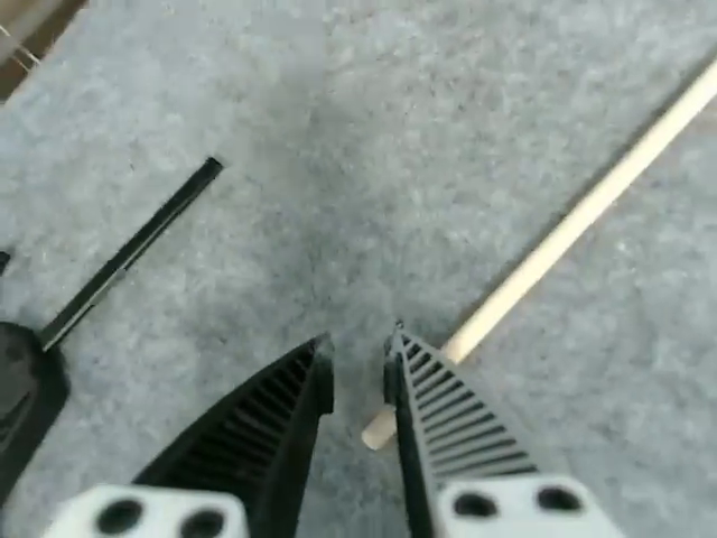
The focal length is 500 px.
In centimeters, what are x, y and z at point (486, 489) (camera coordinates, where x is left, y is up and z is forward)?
(-1.9, -3.3, 7.7)

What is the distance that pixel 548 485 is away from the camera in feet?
0.255

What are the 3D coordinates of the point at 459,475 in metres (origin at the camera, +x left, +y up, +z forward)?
(-0.017, -0.034, 0.083)

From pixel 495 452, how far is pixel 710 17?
16.4 cm

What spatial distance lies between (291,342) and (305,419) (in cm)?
6.9

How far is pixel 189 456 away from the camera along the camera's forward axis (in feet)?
0.292

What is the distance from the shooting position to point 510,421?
0.095 meters

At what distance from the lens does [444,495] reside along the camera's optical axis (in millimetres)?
76

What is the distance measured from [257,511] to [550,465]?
0.158 ft

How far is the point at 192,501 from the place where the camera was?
0.074 meters

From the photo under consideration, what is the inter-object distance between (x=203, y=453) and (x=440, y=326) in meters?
0.092

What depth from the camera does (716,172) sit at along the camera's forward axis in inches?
5.90

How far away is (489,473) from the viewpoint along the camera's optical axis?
84 millimetres

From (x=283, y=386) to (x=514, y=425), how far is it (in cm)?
4.9

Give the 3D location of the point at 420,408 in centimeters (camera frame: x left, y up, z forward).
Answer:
(-1.2, -2.8, 9.9)

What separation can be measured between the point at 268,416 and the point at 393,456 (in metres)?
0.070

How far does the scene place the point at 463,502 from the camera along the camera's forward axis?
76 millimetres

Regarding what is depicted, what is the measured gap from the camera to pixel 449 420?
0.096m
